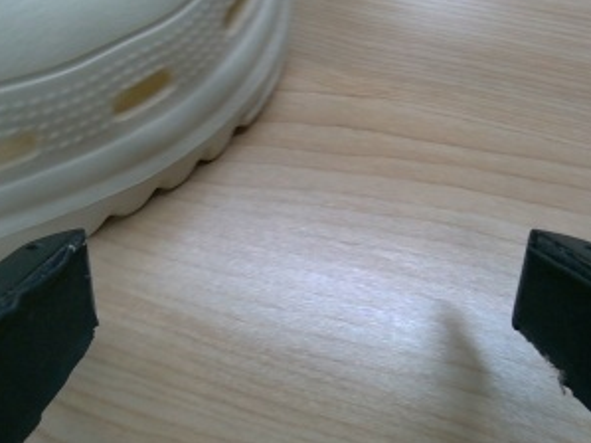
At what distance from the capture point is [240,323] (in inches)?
4.46

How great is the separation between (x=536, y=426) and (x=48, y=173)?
0.425 feet

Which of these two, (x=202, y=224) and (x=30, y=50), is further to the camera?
(x=202, y=224)

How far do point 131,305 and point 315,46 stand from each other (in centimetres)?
10.9

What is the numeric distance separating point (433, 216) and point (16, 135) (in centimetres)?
10.9

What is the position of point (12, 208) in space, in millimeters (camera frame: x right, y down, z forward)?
(-68, -3, 98)

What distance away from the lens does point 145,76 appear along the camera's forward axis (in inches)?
3.97

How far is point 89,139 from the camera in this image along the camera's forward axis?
3.92 inches

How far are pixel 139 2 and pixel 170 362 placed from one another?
3.42 inches

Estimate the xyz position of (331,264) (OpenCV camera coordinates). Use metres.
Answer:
(0.010, 0.012, 0.121)

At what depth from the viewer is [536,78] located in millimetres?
150

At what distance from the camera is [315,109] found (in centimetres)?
14.4

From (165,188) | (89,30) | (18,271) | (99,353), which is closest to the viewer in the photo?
(18,271)

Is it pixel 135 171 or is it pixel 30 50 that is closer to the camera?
pixel 30 50

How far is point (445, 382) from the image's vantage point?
0.355 feet

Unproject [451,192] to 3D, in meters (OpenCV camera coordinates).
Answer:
(0.046, -0.009, 0.131)

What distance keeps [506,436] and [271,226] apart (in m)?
0.077

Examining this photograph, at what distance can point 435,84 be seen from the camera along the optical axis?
0.486ft

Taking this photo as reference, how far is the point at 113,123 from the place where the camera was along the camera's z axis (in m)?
0.101

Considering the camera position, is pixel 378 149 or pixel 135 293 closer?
pixel 135 293

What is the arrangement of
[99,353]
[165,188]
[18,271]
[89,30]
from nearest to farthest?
[18,271] → [89,30] → [99,353] → [165,188]

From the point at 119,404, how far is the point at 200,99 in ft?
0.267

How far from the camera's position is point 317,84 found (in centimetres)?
14.8
